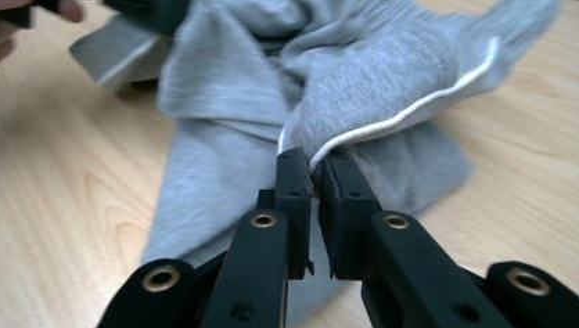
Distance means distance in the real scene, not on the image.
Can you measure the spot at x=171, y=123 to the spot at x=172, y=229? ~9.8 cm
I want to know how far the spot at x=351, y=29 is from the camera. ~20.8 cm
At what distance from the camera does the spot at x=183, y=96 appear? ~16.4 cm
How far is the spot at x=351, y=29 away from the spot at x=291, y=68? ~5.6 cm
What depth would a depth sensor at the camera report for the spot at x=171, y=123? ~21.2 cm
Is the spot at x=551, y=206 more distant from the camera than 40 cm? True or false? false
